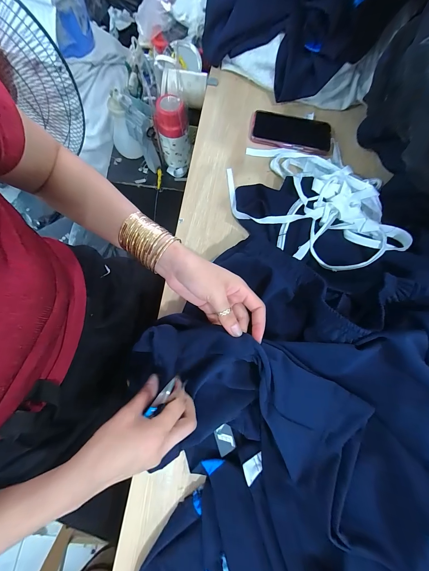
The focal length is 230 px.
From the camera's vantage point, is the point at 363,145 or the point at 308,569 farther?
the point at 363,145

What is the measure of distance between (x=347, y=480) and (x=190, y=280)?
26.5cm

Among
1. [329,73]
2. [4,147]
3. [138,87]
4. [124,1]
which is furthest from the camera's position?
[124,1]

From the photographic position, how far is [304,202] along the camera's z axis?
1.311 feet

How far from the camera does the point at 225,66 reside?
0.514 meters

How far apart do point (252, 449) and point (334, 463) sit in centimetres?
9.9

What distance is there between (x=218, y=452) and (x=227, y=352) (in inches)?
6.70

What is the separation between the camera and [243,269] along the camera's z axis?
1.055 ft

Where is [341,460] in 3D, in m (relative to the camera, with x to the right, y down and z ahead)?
(0.137, 0.190, 0.249)

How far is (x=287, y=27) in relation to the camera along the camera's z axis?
1.426ft

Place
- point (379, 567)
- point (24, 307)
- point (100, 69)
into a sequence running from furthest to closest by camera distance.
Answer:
point (100, 69)
point (379, 567)
point (24, 307)

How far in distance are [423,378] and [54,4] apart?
1496 mm

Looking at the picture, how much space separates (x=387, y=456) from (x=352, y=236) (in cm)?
31.5

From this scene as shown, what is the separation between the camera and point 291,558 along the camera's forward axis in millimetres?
247

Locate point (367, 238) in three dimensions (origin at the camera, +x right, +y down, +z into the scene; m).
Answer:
(0.262, -0.080, 0.401)

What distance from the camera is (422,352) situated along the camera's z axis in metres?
0.240

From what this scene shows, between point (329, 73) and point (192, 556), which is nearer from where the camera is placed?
point (192, 556)

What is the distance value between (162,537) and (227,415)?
0.590 ft

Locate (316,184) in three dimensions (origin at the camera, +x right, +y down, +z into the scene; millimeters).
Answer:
(179, -176, 413)

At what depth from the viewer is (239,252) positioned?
340mm

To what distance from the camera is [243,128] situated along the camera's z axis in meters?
0.488

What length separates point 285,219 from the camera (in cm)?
40.4

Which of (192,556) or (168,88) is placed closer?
(192,556)
